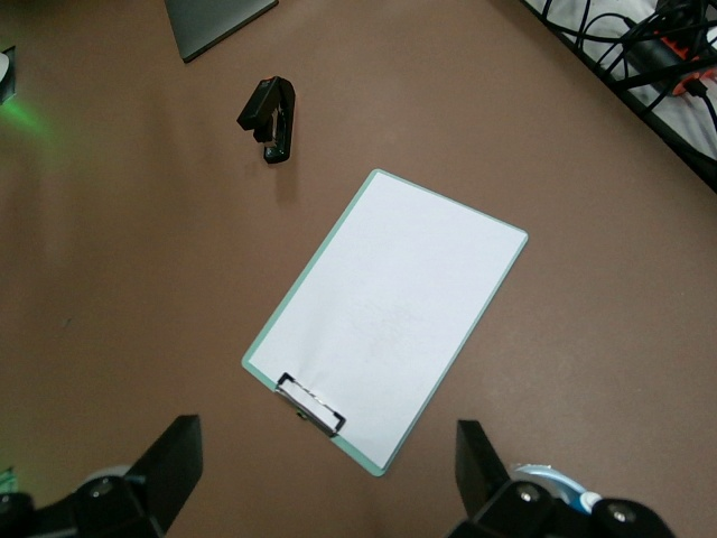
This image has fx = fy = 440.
- From the camera's point of view, is the point at (533, 85) more than 30 centimeters away? Reply YES or NO.
- YES.
- I'm wondering how far the point at (407, 288) is from the point at (631, 503). I need it in cm.
- Looks like 40.8 centimeters.
- Compute the norm of the vector from the point at (531, 270) to the point at (152, 116). I need it in cm.
- I get 71.0 centimeters.
- Camera distance of the point at (87, 76) in cm?
- It's about 91.5 centimeters away.
- How much deeper does the point at (531, 270) sit in the image than the point at (631, 503) in cm?
- Something like 37.2 centimeters.
- I'd like the distance from the camera to the point at (407, 288). I need it in cm.
- 50.4 centimeters, roughly.
